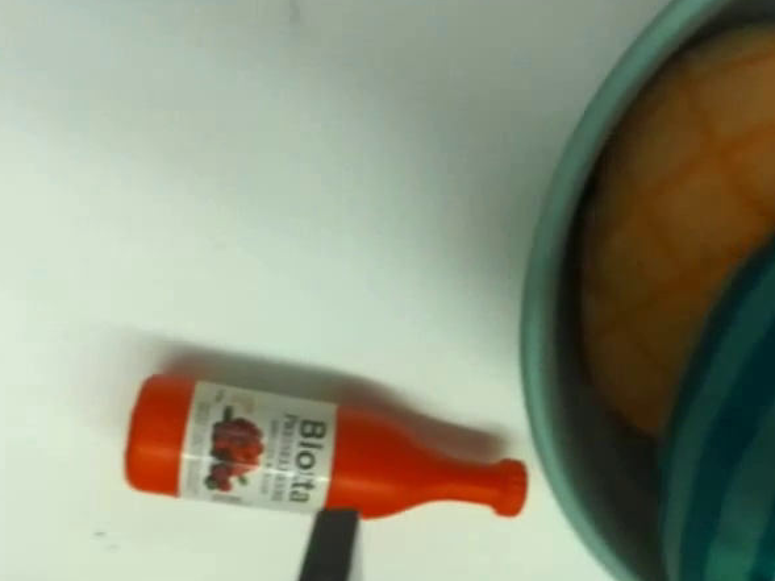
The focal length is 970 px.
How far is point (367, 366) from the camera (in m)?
0.278
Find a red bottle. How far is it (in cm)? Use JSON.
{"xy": [242, 447], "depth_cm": 25.0}
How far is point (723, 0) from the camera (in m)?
0.160
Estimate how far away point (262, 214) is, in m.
0.261
